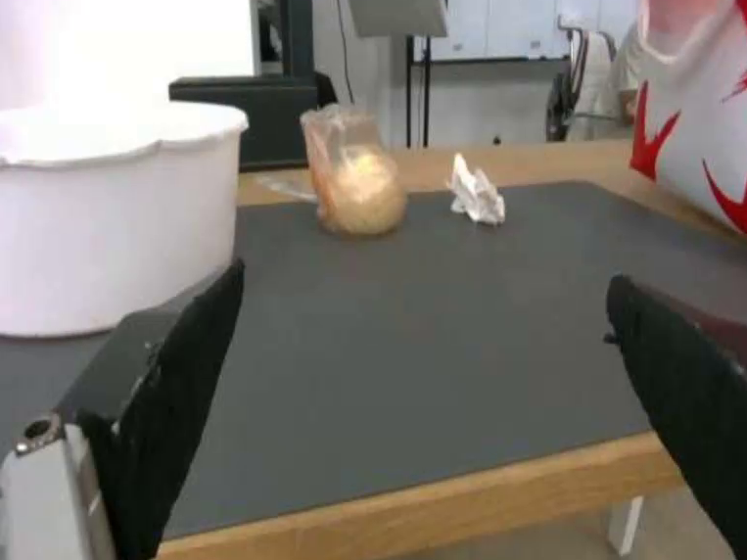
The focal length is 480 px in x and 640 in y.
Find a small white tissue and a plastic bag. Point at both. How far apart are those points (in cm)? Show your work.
Small white tissue: pixel (477, 199), depth ≈ 48.2 cm
Plastic bag: pixel (356, 182), depth ≈ 43.9 cm
Difference in the image plane ≈ 11.9 cm
Depth difference = 48.2 - 43.9 = 4.3 cm
Total distance = sqrt(difference in the image plane^2 + depth difference^2) = sqrt(11.9^2 + 4.3^2) = 12.7 cm
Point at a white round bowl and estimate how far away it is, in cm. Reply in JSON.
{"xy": [66, 221], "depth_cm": 26.9}
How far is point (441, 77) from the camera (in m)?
3.324
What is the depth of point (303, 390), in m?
0.264
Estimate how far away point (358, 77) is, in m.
3.136
